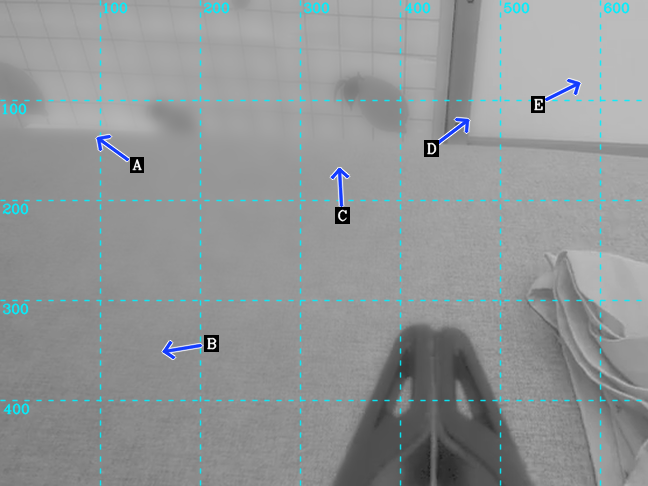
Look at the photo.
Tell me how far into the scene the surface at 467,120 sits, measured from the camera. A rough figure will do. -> 109 centimetres
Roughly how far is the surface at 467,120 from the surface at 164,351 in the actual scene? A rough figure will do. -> 94 centimetres
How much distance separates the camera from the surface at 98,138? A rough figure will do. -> 47 centimetres
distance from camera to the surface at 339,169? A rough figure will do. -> 41 centimetres
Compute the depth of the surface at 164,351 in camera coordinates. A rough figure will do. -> 26 centimetres
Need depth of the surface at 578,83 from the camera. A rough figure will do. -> 103 centimetres
